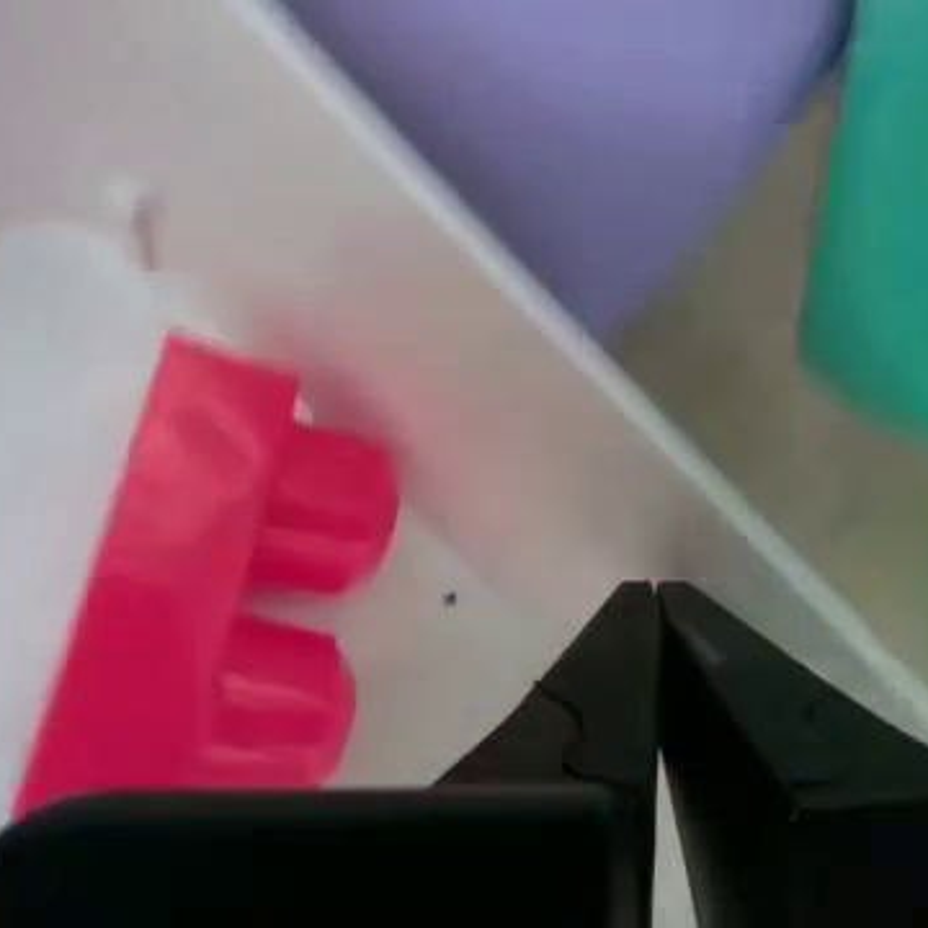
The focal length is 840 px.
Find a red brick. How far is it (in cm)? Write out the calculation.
Pixel: (202, 599)
Edges: (91, 573), (338, 653)
Size in pixels = sqrt((338 - 91)**2 + (653 - 573)**2) = 260 px
Actual size ~ 3.5 cm
Depth = focal length * actual size / size in pixels = 840 * 3.5 / 260 = 11.3 cm
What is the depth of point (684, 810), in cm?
8.8
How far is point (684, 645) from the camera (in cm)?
8.5
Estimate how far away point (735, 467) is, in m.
0.18
